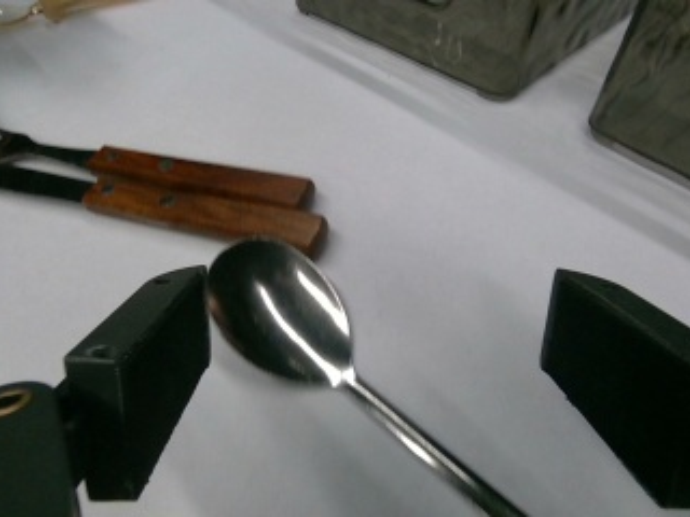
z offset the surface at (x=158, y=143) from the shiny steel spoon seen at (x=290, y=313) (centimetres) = 7.1
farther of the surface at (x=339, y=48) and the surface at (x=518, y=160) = surface at (x=339, y=48)
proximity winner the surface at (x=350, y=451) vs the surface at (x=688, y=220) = surface at (x=350, y=451)
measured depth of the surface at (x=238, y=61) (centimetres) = 24.5
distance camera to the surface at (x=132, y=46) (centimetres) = 26.6
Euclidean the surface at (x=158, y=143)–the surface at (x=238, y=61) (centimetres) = 7.0
